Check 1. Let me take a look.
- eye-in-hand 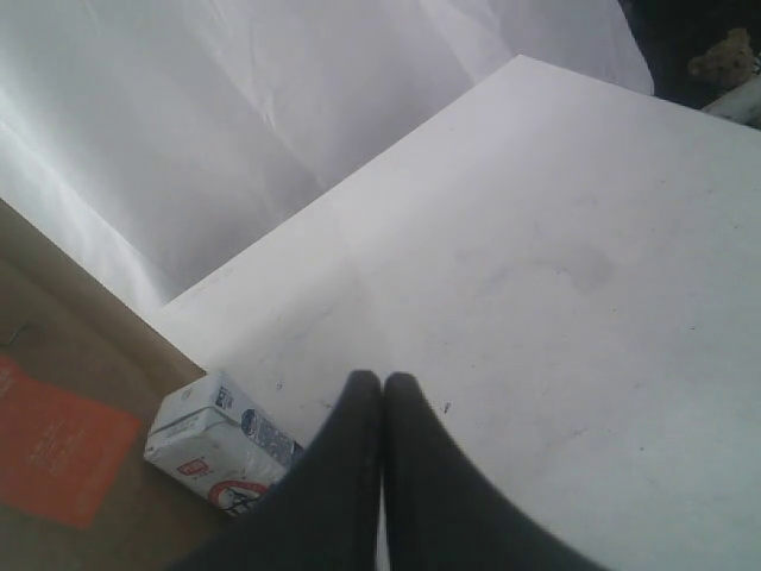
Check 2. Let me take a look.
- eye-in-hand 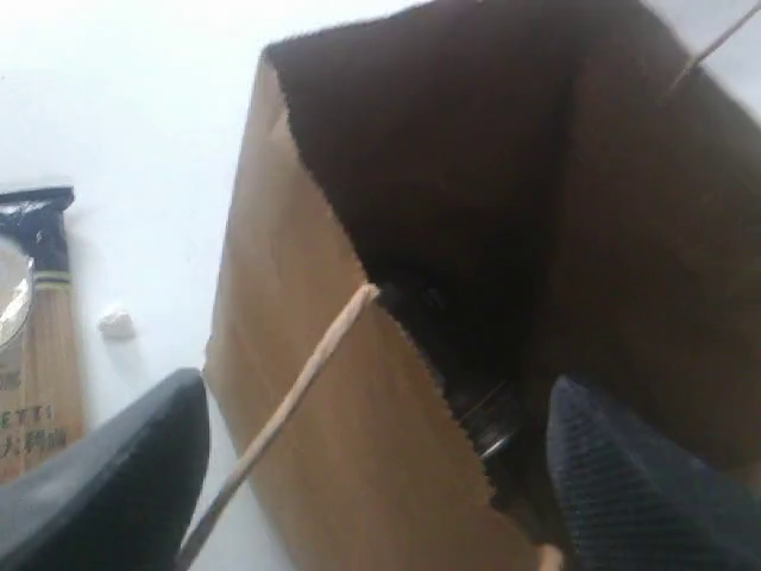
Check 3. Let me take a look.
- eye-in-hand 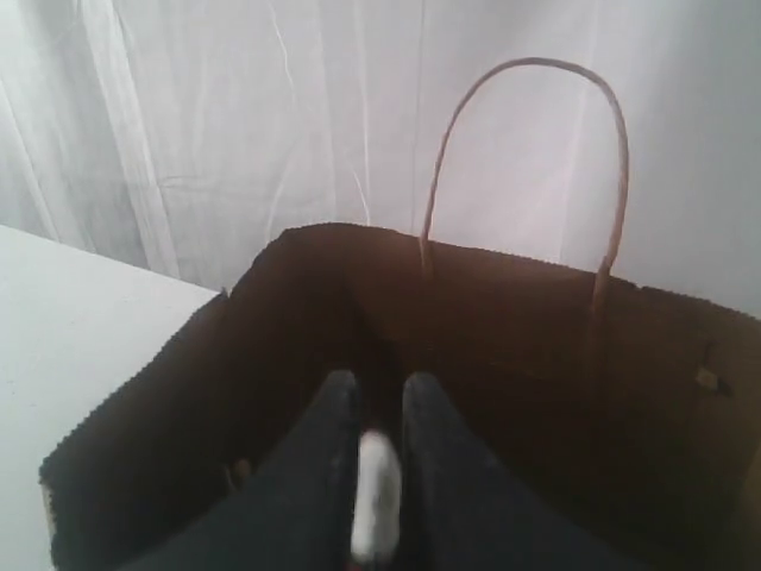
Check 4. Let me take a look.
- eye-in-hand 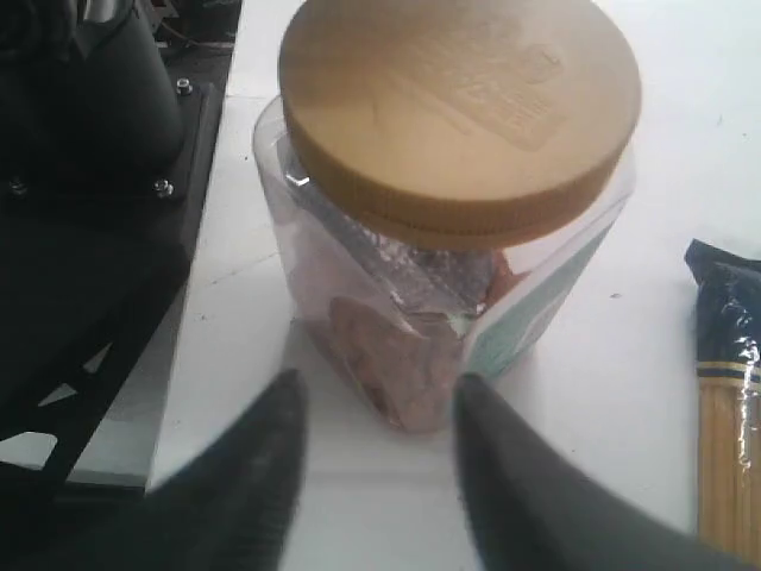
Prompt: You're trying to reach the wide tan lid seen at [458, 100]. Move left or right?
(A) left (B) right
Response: B

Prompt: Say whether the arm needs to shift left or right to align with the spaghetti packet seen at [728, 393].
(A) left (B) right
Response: B

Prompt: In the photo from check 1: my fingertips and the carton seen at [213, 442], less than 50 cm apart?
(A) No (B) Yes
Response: B

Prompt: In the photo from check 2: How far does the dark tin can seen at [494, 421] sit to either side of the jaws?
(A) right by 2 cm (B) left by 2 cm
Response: A

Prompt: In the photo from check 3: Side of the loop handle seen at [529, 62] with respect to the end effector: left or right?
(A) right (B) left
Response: A

